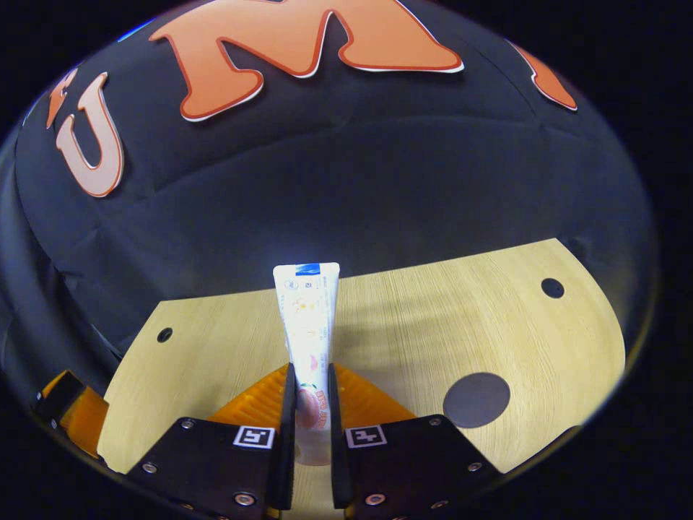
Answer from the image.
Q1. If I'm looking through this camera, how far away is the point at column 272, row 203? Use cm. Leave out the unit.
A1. 33.5

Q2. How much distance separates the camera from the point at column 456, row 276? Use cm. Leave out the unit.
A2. 40.7

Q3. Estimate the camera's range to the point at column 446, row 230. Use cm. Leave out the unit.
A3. 39.1

